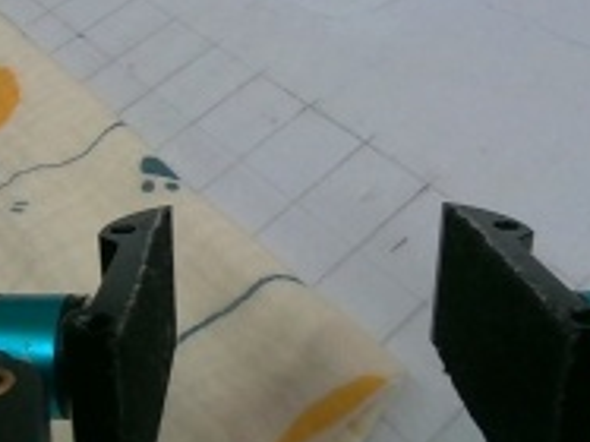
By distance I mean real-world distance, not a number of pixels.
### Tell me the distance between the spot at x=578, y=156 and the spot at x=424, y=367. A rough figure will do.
6 cm.

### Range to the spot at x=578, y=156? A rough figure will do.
16 cm.

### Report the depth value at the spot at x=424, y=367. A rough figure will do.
13 cm.

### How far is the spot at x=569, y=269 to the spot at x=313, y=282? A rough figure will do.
5 cm.

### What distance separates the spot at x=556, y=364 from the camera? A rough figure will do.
7 cm.

